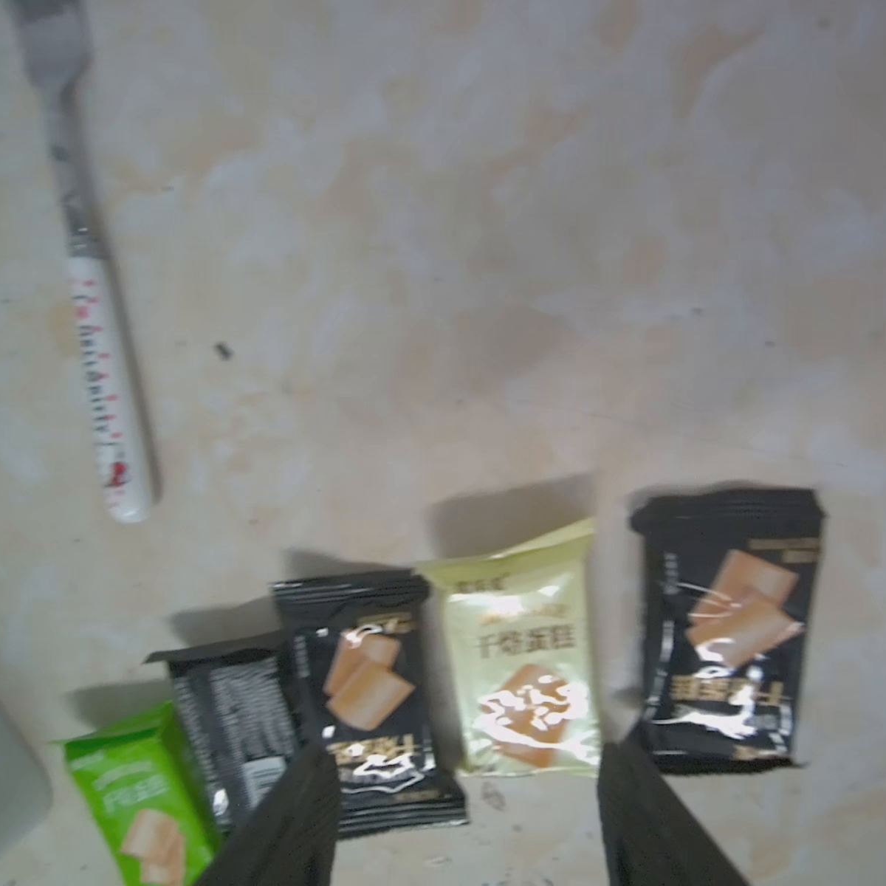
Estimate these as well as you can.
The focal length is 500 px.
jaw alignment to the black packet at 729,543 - Right: 71 millimetres, up: 6 millimetres.
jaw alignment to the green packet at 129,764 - Left: 130 millimetres, down: 91 millimetres.
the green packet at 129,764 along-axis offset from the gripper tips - 55 millimetres.
